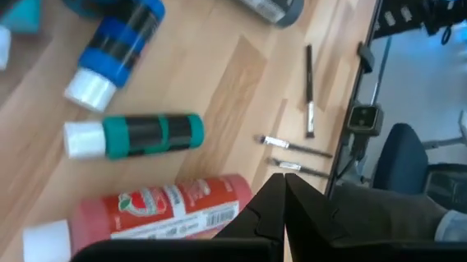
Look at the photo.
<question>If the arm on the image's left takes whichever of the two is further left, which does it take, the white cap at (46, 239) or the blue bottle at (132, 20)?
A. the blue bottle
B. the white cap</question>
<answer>B</answer>
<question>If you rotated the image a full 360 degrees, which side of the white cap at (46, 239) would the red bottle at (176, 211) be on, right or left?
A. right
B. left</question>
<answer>A</answer>
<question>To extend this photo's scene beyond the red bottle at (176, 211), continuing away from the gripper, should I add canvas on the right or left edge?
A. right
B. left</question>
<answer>B</answer>
